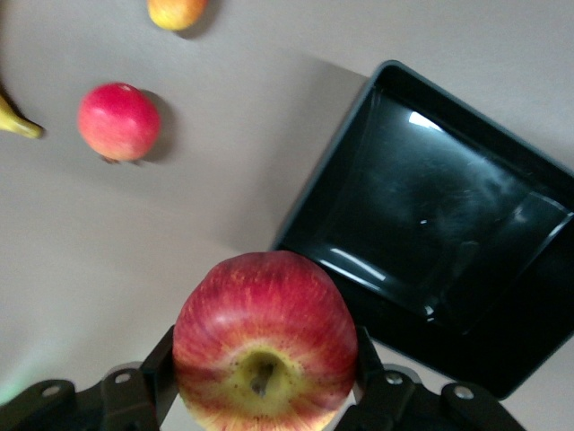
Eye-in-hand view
Let me know the depth of the apple seen at (265, 341). Report lengths in m. Digits only.
0.113
Tell me the distance from the viewpoint to the spot at (12, 138). Report lengths in m. Digits only.
0.424
Depth estimate for the spot at (536, 221), please. Report lengths in m. Digits only.
0.419
Depth reading at the spot at (537, 285)? Report lengths in m. Digits only.
0.417
Camera-to-spot at (90, 132) range? Report lengths in m. Digits only.
0.348
Which lies at a shorter distance from the camera: the spot at (248, 74) or the spot at (45, 243)?
spot at (248, 74)
